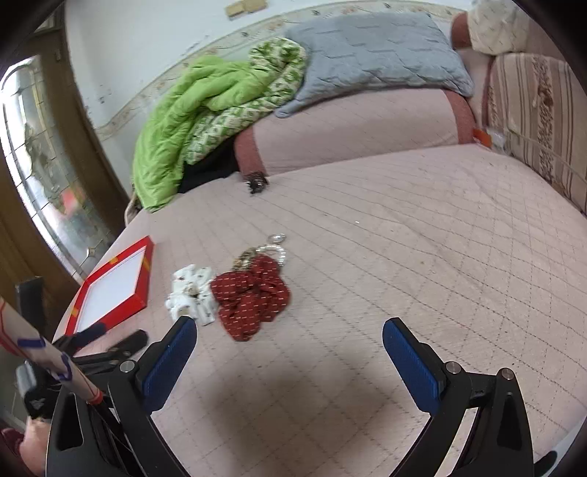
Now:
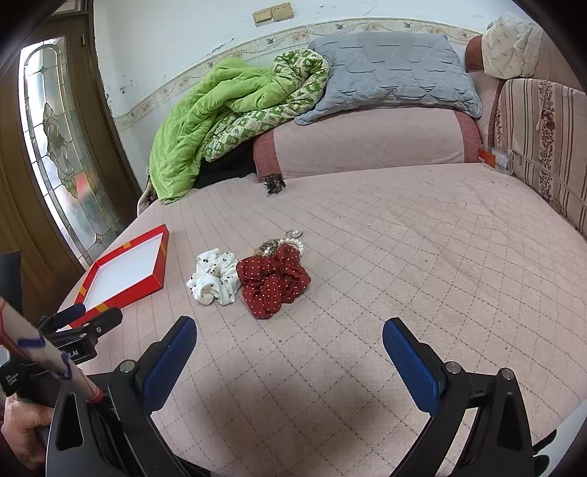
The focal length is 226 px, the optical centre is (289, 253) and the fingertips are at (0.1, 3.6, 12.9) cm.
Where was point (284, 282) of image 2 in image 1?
[262, 300]
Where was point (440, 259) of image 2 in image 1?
[438, 260]
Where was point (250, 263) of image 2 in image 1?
[224, 281]
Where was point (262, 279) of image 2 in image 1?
[238, 297]
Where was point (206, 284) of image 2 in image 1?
[182, 305]
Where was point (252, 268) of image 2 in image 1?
[227, 287]
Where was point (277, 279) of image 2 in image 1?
[253, 297]
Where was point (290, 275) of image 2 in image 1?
[268, 292]
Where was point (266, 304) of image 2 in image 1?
[243, 326]
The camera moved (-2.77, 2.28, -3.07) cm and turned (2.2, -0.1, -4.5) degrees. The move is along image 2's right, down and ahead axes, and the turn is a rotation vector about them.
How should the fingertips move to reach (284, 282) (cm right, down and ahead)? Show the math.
Match in image 1: (262, 300)
Lens distortion: small
Without the rotation = (262, 300) rotated by (-2.2, 0.1, 4.5) degrees = (258, 307)
Disparity in x = 258 − 284 = -26 px
Pixels from centre = 258 − 289 = -31 px
Depth = (focal length × move right − pixels from centre × move ahead) / disparity = (226 × (-2.77) − (-31) × (-3.07)) / (-26) = (-626.02 − 95.17) / (-26) = -721.19 / (-26) = 27.7 cm
Right of the camera = (x − centre x) × depth / focal length = (284 − 289) × 27.7 / 226 = -0.6 cm
Down from the camera = (y − centre y) × depth / focal length = (282 − 253) × 27.7 / 226 = 3.6 cm
From the fingertips = (right, down, depth) − fingertips = (-0.6, 3.6, 27.7) − (0.1, 3.6, 12.9) = (-0.7, 0.0, 14.8) cm
Between the fingers? no
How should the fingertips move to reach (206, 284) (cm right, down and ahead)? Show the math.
Match in image 1: (182, 305)
Lens distortion: too large to triangulate
Depth by eye ≈ 27.4 cm
Right of the camera ≈ -10.7 cm
Down from the camera ≈ 4.0 cm
From the fingertips = (right, down, depth) − fingertips = (-10.7, 4.0, 27.4) − (0.1, 3.6, 12.9) = (-10.8, 0.4, 14.5) cm
Between the fingers? no
